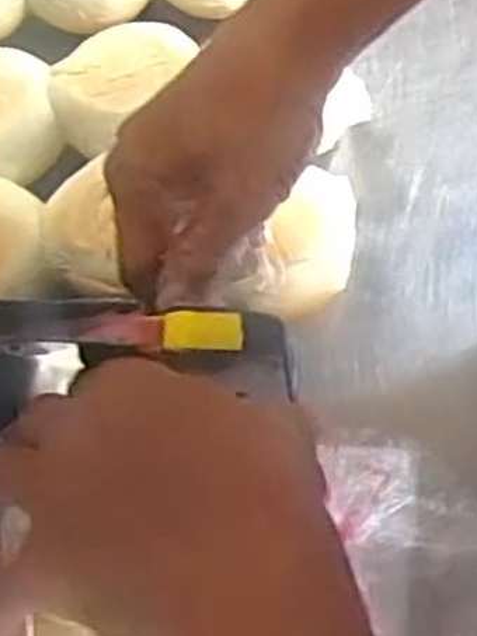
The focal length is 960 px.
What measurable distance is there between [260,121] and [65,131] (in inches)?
7.31

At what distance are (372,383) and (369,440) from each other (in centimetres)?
3.5

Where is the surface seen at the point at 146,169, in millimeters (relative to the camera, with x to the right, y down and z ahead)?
(-33, -54, 345)

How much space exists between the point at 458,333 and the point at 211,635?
285 millimetres

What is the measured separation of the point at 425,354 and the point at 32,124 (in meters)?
0.232

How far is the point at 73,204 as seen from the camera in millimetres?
466

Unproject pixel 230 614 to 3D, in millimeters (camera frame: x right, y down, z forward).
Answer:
(-1, 70, 245)

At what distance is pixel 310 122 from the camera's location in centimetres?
34.0

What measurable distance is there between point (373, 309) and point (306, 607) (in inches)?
10.53

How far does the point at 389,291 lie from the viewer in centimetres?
50.1

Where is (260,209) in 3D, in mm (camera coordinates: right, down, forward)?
(8, -40, 351)

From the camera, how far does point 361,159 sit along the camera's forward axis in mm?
521

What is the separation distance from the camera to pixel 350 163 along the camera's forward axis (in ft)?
1.711

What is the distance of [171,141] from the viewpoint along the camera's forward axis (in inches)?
13.35

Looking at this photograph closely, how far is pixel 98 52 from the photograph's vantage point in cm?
48.9

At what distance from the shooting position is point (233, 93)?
332mm

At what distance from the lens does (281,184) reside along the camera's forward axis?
0.349m

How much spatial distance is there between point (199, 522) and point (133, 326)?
109 mm
